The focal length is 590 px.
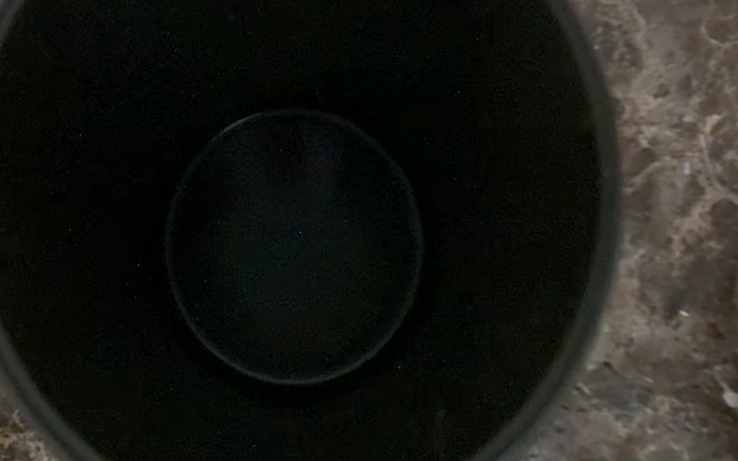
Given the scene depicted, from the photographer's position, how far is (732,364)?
20.1 centimetres

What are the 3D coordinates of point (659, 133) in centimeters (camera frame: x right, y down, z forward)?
(9.5, -3.2, 22.0)

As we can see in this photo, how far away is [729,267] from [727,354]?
2.5 cm

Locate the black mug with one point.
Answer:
[280, 14]

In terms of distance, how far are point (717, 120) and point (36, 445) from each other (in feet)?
0.824

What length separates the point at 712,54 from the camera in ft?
0.746

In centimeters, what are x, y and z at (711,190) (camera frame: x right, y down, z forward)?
(10.7, -1.4, 21.5)

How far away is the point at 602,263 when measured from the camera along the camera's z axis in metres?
0.072

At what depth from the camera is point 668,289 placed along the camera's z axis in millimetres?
206

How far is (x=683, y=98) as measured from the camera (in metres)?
0.223

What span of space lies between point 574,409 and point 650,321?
0.115 feet

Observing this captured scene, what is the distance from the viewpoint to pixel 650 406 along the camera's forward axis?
7.76 inches

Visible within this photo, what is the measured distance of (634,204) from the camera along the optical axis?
0.699 ft

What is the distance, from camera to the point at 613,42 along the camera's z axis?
22.8 cm
